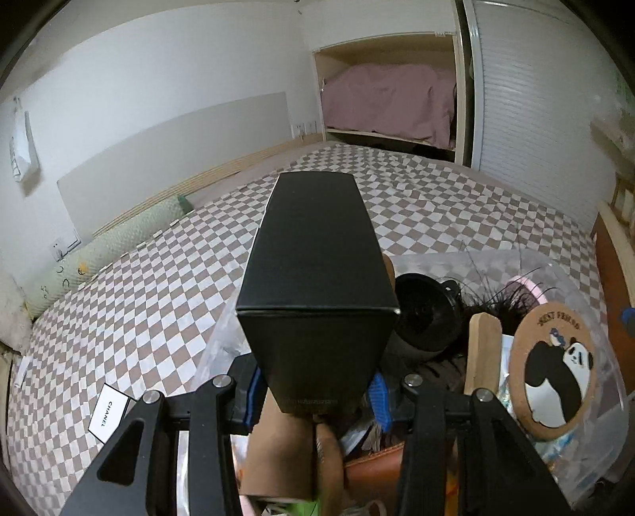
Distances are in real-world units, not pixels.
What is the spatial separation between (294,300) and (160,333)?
0.518m

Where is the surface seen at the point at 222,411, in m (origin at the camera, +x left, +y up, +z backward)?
(0.030, -0.045, -0.066)

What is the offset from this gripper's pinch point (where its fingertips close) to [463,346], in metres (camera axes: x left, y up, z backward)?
(-0.116, -0.023, -0.027)

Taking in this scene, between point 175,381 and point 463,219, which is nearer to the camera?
point 175,381

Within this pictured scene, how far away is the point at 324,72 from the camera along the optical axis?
3.447 feet

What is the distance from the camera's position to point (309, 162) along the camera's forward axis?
104.8cm

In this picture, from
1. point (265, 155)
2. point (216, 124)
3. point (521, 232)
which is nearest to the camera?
point (521, 232)

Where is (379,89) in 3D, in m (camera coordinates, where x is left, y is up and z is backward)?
(-0.303, 0.856, -0.878)

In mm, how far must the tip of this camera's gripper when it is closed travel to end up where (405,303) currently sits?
78

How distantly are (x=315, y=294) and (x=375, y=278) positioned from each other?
18mm

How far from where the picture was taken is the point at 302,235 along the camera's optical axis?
8.1 centimetres

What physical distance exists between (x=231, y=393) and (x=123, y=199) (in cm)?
108.7

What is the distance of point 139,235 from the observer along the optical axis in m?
0.752

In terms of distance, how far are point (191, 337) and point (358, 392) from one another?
0.434m

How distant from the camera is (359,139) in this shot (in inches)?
47.79

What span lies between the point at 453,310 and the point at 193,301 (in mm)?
513

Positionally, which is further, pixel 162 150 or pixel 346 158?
pixel 346 158

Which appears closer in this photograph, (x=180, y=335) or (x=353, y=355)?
(x=353, y=355)

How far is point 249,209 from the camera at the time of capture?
0.795 meters

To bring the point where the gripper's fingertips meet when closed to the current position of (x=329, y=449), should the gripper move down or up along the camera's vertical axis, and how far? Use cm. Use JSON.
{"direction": "down", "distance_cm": 6.8}

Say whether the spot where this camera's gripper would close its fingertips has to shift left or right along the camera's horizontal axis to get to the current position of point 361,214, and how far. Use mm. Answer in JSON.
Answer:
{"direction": "right", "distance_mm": 18}

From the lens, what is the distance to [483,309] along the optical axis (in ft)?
0.595

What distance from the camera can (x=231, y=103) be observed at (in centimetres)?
87.7

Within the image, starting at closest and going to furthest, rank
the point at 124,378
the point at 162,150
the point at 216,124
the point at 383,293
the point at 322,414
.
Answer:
the point at 383,293 < the point at 322,414 < the point at 124,378 < the point at 162,150 < the point at 216,124

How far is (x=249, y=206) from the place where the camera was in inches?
32.28

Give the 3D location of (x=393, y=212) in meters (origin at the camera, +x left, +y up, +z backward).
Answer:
(-0.229, 0.174, -0.668)

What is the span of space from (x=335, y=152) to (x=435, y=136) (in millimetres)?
498
